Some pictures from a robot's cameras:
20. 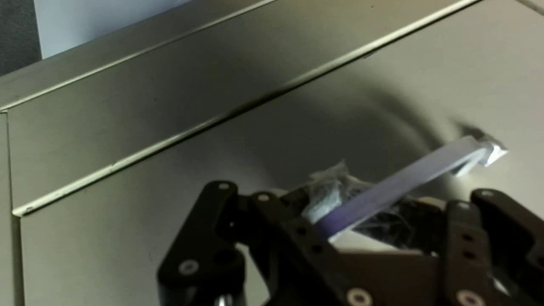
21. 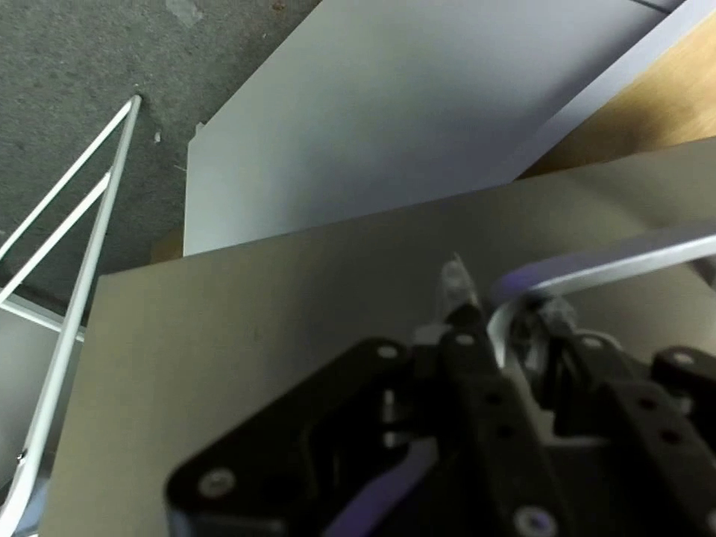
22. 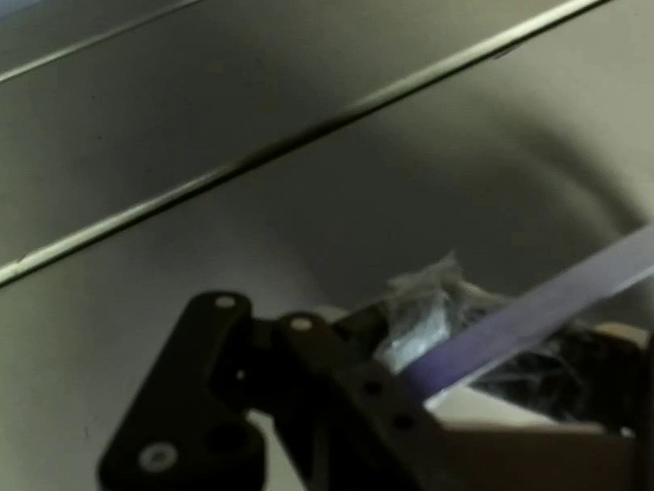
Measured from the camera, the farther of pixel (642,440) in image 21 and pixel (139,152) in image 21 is pixel (139,152) in image 21.
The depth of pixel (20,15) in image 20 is 95.8 cm.
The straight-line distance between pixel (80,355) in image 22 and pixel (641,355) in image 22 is 13.3 cm.
